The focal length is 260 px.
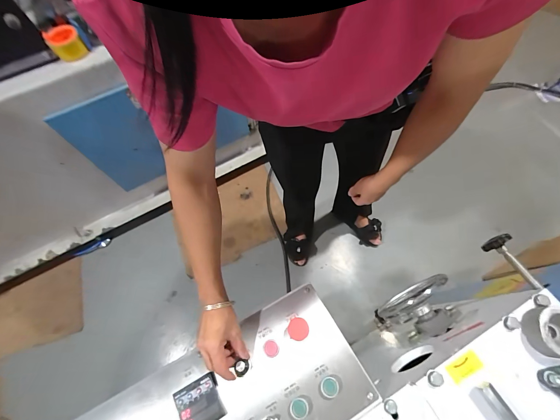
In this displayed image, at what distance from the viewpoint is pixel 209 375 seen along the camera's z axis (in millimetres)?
470

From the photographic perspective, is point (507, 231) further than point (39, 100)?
Yes

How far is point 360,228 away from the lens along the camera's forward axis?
1.21 metres

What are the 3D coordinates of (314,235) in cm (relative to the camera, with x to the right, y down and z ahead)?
(17.0, 12.4, 127.7)

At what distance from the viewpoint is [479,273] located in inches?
46.42

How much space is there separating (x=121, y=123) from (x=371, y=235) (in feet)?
3.55

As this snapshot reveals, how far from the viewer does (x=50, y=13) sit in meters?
0.71

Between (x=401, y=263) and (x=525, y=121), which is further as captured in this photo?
(x=525, y=121)

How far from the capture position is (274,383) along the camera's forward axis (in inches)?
18.14

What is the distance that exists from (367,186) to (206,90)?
42.8cm

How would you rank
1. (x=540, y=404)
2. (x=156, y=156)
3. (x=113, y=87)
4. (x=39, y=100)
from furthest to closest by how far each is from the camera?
1. (x=156, y=156)
2. (x=113, y=87)
3. (x=39, y=100)
4. (x=540, y=404)

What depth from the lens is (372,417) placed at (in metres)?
0.42

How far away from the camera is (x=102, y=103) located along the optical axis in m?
0.85

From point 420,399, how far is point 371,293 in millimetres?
777

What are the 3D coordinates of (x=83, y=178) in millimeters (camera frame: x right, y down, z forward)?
(-773, -125, 1027)

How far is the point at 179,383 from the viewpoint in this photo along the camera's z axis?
1.556ft

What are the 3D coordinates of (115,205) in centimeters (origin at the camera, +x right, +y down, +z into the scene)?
(-78.9, -1.9, 125.5)

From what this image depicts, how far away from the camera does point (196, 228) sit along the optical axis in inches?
17.31

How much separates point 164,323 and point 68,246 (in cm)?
55.6

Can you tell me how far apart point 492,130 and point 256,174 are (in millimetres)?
1466

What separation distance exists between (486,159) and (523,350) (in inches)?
57.19

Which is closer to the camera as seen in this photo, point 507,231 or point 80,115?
point 80,115

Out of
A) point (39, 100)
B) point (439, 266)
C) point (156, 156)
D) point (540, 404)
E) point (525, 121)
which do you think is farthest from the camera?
point (525, 121)
